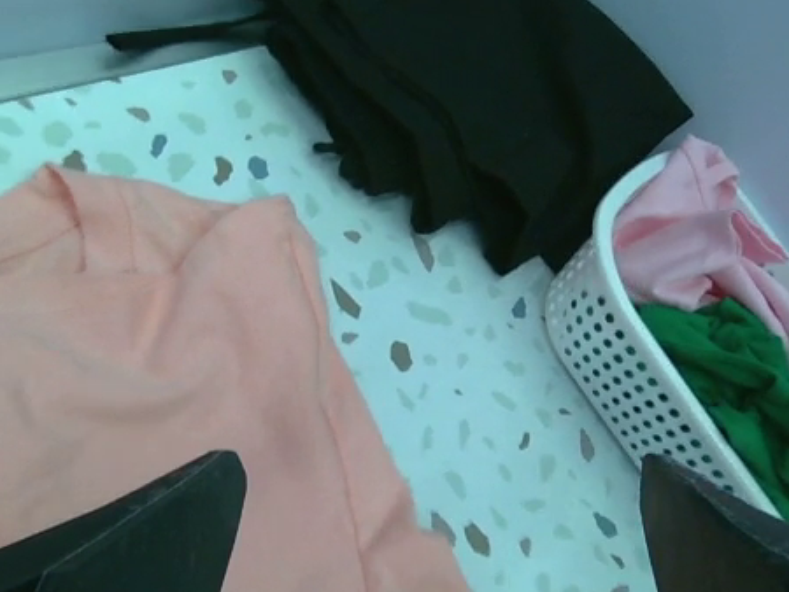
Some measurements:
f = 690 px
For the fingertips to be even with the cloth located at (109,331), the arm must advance 0.13 metres.
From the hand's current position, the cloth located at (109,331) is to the left.
